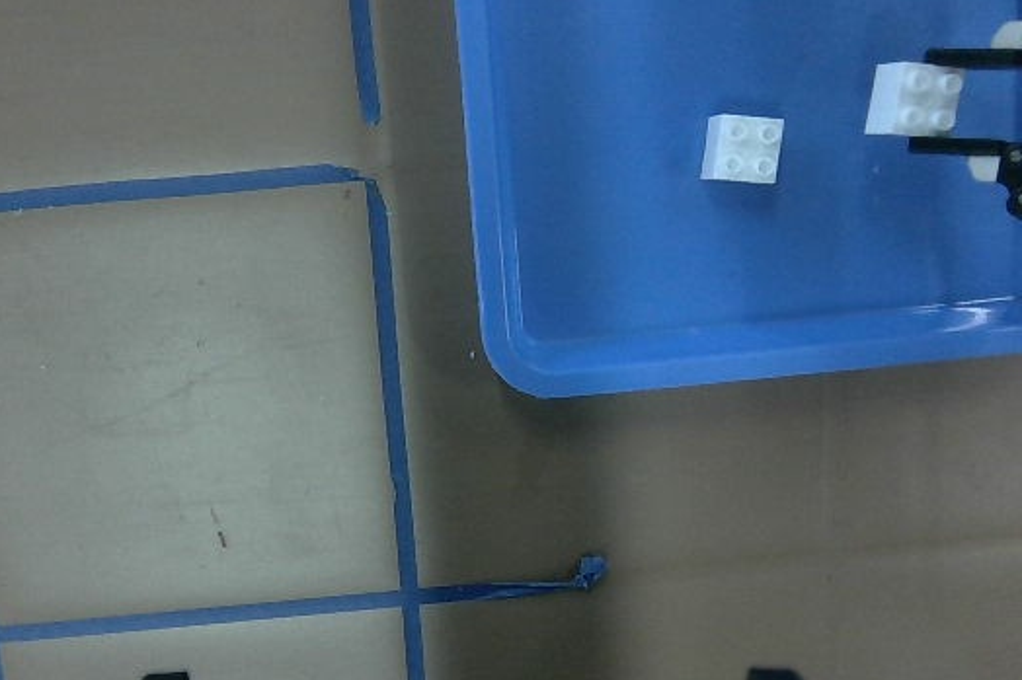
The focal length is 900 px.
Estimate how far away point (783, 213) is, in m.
0.48
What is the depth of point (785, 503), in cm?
51.1
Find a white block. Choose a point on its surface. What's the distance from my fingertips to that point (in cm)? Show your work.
Where the fingertips would meet: at (472, 679), depth: about 16.0 cm
White block: at (742, 143), depth: about 45.6 cm
Forward = object depth - fingertip depth = 45.6 - 16.0 = 29.6 cm
Right of the fingertips: about 15.8 cm
Down from the fingertips: about -16.4 cm
Distance = sqrt(forward^2 + right^2 + down^2) = sqrt(29.6^2 + 15.8^2 + (-16.4)^2) = 37.3 cm
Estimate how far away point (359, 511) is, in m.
0.51
